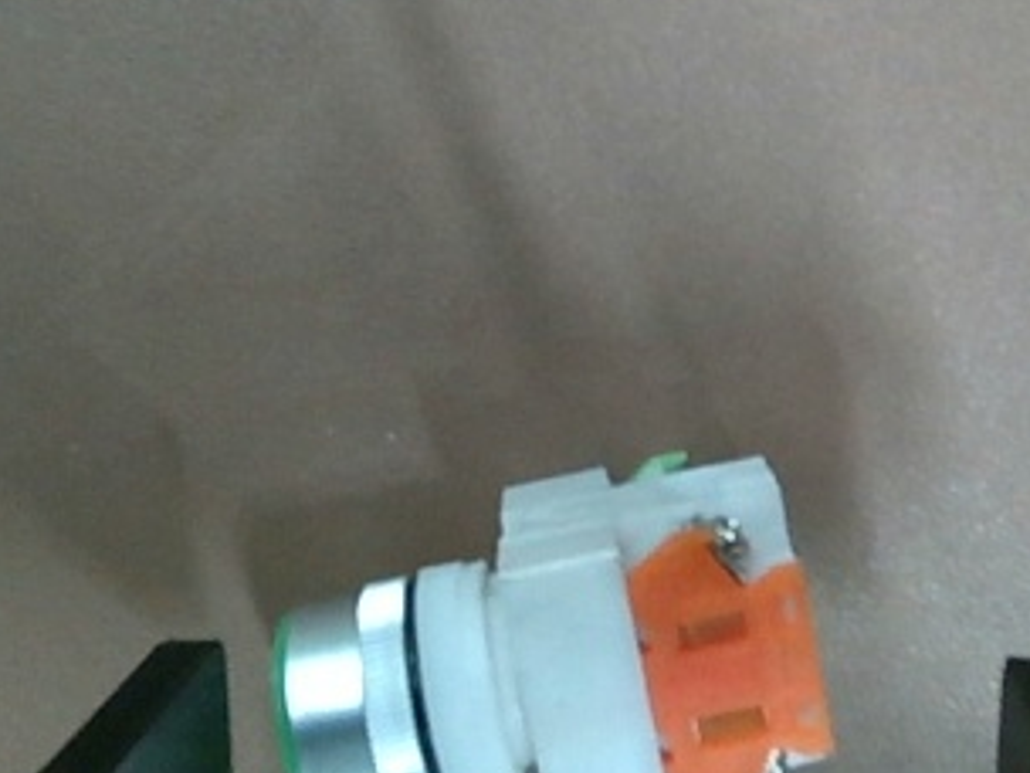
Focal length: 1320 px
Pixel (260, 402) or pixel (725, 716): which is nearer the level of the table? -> Pixel (260, 402).
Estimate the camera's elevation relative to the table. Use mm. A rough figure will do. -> 169 millimetres.
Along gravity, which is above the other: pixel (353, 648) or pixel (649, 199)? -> Pixel (353, 648).
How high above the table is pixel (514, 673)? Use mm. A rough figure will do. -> 30 millimetres.
